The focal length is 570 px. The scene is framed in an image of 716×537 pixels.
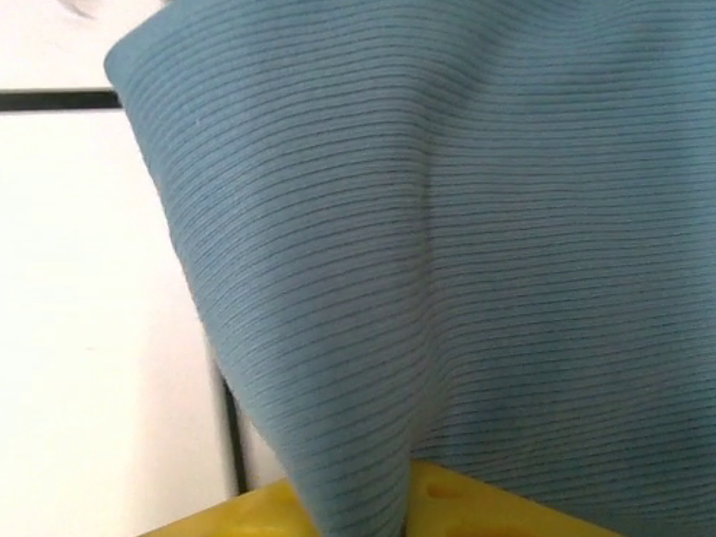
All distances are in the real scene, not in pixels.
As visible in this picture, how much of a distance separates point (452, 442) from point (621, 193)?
6.2 cm

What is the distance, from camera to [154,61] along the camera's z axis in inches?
3.18

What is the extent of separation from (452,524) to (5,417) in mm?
74

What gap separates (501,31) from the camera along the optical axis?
0.11 metres

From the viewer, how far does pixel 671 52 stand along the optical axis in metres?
0.12

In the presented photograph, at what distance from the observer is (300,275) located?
0.240ft

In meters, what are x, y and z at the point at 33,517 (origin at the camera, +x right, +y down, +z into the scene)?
(-0.053, 0.041, 0.092)

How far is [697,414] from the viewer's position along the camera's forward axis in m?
0.11

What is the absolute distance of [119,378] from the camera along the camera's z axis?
0.10 meters

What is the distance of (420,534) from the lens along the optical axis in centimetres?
6.6

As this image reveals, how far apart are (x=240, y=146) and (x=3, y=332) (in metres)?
0.05

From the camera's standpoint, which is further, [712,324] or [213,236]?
[712,324]

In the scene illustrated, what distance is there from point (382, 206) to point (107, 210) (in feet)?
0.17

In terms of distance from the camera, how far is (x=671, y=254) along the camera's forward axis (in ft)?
0.39

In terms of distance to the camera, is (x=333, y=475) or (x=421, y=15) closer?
(x=333, y=475)

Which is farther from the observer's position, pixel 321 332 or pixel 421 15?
pixel 421 15

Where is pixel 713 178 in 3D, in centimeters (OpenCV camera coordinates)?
(7.7, -1.9, 12.3)

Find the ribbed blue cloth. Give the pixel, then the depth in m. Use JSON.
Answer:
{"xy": [544, 219], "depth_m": 0.110}
